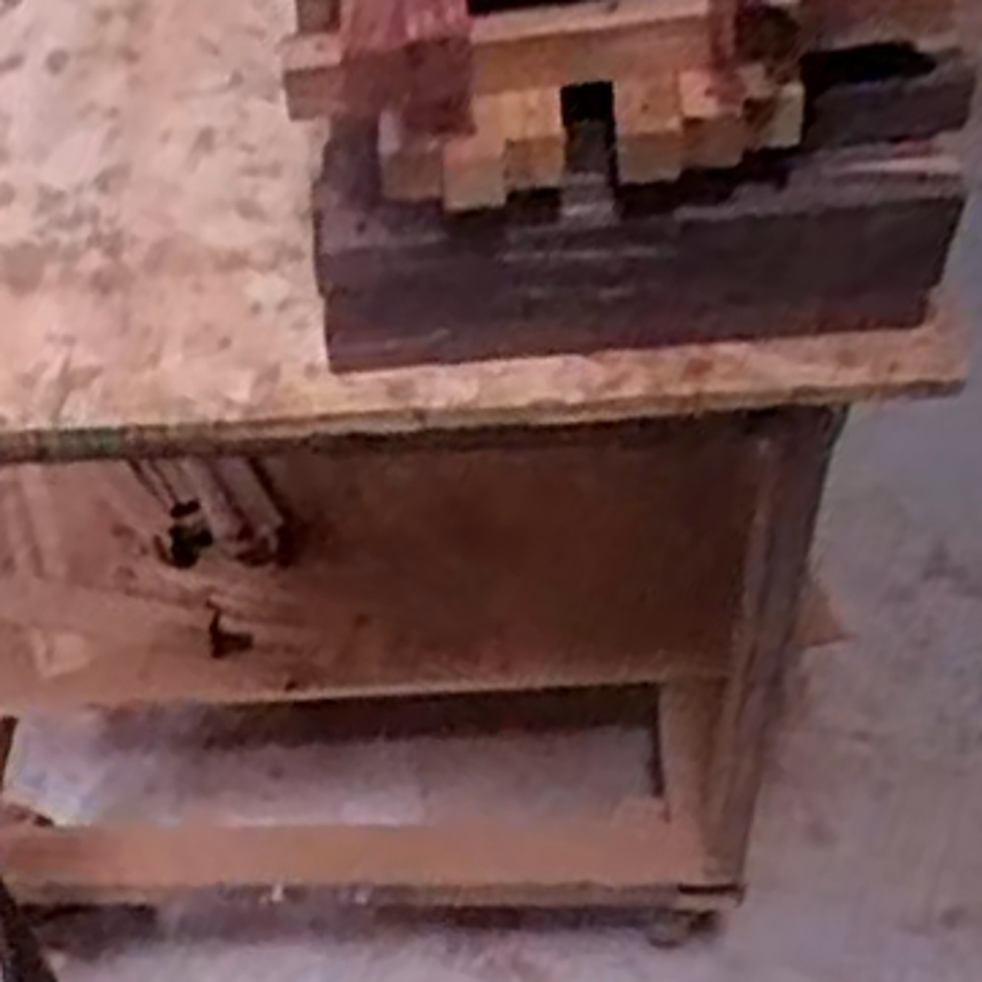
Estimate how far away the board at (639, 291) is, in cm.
90.9
